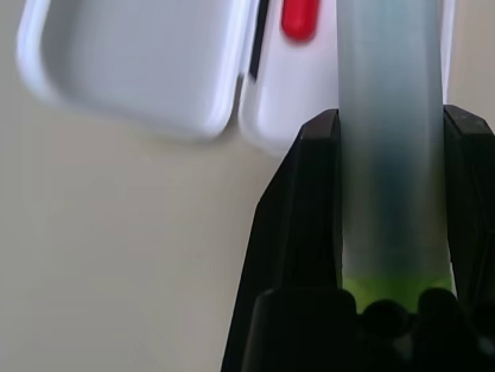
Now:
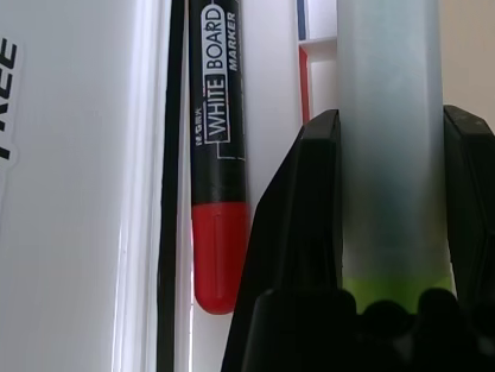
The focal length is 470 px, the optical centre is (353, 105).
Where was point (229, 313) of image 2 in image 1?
[301, 39]
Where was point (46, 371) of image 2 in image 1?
[193, 26]
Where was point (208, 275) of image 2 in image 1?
[292, 8]
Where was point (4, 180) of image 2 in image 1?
out of view
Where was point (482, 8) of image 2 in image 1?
out of view
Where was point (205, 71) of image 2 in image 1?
out of view
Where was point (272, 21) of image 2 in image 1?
out of view
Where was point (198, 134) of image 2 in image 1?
out of view
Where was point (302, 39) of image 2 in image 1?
out of view
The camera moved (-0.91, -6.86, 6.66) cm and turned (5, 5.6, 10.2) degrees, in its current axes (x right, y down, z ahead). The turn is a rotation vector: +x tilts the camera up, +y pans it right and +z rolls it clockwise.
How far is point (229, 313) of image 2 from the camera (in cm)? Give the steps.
Match in image 1: (301, 39)
Lens distortion: small
Corrected for the turn = (301, 39) rotated by (-5, -5.6, -10.2) degrees = (247, 94)
Disparity in y = 94 - 313 = -219 px
Pixels from centre = 94 - 105 = -11 px
Depth = (focal length · move down - pixels from centre · move ahead) / disparity = (470 · (-6.86) - (-11) · 6.66) / (-219) = (-3224.2 - (-73.26)) / (-219) = -3150.94 / (-219) = 14.4 cm
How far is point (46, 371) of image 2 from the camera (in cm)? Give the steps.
Match in image 1: (193, 26)
Lens distortion: small
Corrected for the turn = (193, 26) rotated by (-5, -5.6, -10.2) degrees = (133, 100)
Disparity in y = 100 - 371 = -271 px
Pixels from centre = 100 - 105 = -5 px
Depth = (focal length · move down - pixels from centre · move ahead) / disparity = (470 · (-6.86) - (-5) · 6.66) / (-271) = (-3224.2 - (-33.3)) / (-271) = -3190.9 / (-271) = 11.8 cm
